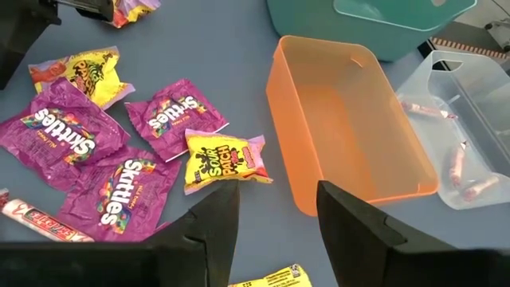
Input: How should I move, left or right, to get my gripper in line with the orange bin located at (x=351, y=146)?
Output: Right.
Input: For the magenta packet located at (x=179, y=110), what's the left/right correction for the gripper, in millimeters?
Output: 88 mm left.
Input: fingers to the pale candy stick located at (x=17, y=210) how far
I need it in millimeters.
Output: 193 mm, roughly.
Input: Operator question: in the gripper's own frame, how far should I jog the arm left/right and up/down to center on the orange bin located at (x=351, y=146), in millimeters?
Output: It's 105 mm right and 57 mm down in the gripper's frame.
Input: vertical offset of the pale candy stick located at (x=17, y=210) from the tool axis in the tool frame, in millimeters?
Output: Shift 50 mm down.
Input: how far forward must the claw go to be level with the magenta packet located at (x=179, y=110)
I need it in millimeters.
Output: Approx. 158 mm.
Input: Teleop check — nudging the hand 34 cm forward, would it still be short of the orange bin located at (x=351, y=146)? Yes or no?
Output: no
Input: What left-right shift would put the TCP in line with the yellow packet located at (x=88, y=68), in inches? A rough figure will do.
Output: 7 in left or so.
